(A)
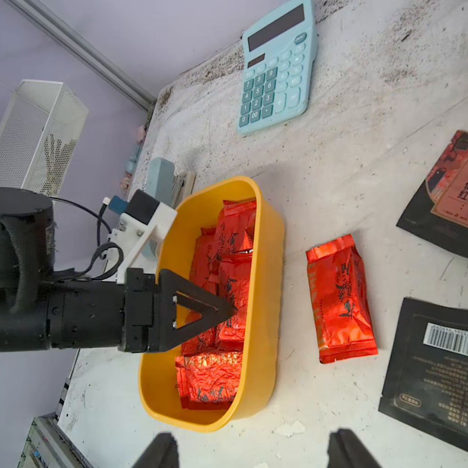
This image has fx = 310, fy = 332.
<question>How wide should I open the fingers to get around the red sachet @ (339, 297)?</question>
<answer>51 mm</answer>
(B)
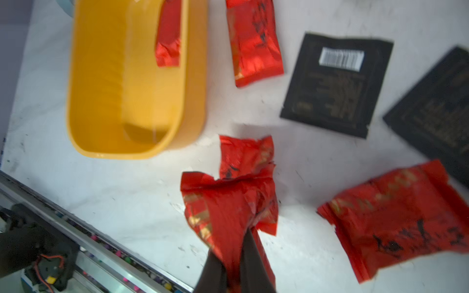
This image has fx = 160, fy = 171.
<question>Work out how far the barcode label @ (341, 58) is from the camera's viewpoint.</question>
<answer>161 mm</answer>
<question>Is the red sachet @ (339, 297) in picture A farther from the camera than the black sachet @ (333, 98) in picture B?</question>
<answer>yes</answer>
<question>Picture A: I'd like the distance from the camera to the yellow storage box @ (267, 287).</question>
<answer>303 mm</answer>
